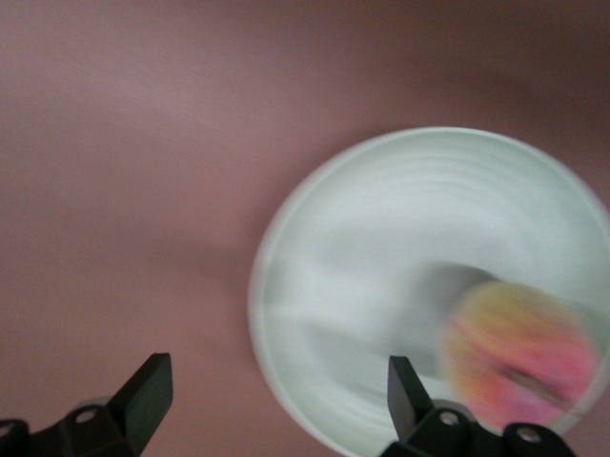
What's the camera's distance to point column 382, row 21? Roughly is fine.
23 centimeters.
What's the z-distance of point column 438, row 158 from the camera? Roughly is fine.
23 centimeters.
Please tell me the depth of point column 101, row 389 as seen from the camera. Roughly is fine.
28 centimeters.
